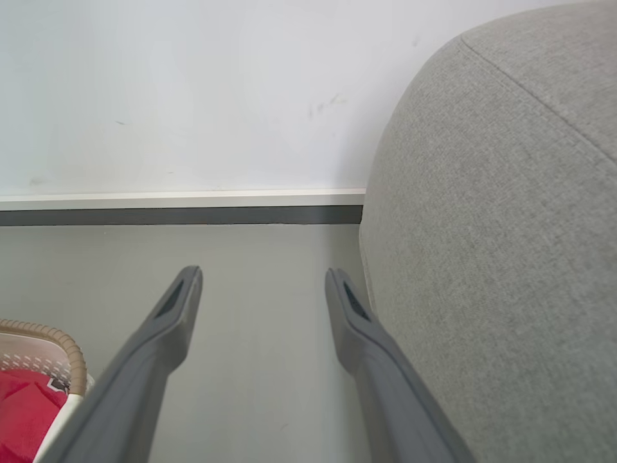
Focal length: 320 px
Input: Need depth of the point at x=213, y=145 from the camera.
A: 46.7 centimeters B: 86.8 centimeters
Output: A
Input: Need depth of the point at x=89, y=38 from the camera.
A: 19.0 centimeters B: 35.8 centimeters C: 10.1 centimeters
Output: B
Input: Need depth of the point at x=281, y=283 from the camera.
A: 91.2 centimeters B: 24.9 centimeters C: 47.6 centimeters
Output: C
